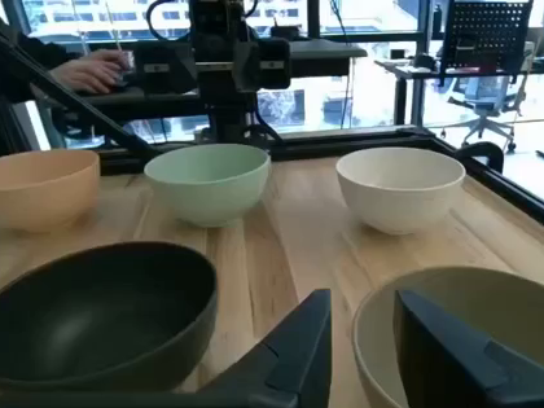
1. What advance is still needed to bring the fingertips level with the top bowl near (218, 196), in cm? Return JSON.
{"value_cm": 36.2}
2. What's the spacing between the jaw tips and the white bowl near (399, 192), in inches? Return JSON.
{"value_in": 13.4}
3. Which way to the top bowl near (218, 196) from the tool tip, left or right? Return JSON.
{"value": "left"}
